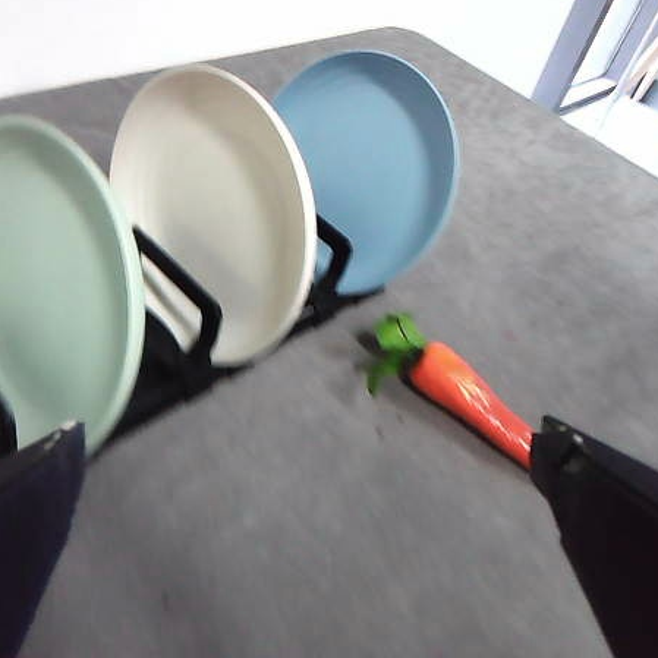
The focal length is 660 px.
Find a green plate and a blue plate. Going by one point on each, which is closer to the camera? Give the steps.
Green plate: pixel (30, 258), depth ≈ 41.8 cm
Blue plate: pixel (368, 122), depth ≈ 57.6 cm
Compare the depths: 41.8 < 57.6
Closer to the camera: green plate
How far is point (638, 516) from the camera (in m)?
0.099
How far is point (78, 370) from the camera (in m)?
0.395
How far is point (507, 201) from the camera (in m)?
0.792
